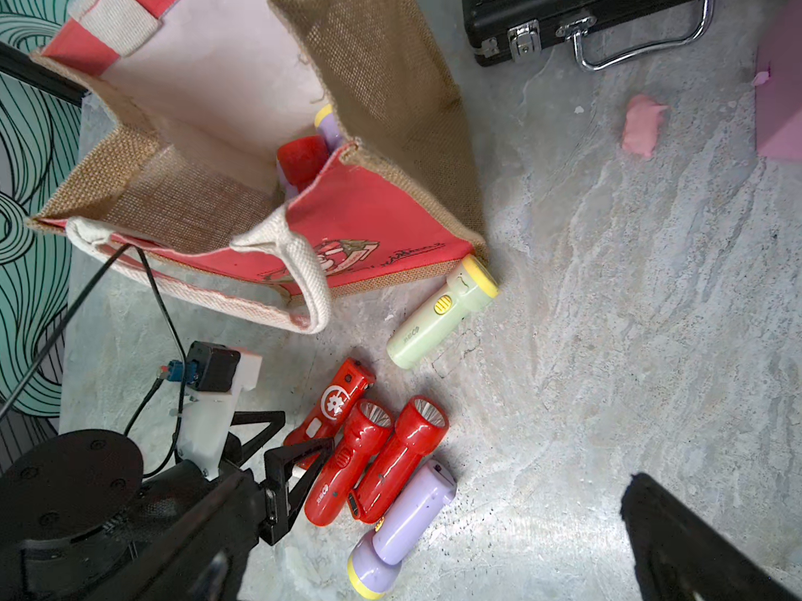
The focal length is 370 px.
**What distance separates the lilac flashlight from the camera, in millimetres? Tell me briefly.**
The distance from the camera to the lilac flashlight is 339 mm.

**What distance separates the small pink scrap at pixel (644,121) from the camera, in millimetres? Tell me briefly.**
The distance from the camera to the small pink scrap at pixel (644,121) is 317 mm.

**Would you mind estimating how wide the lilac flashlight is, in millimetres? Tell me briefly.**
The estimated width of the lilac flashlight is 37 mm.

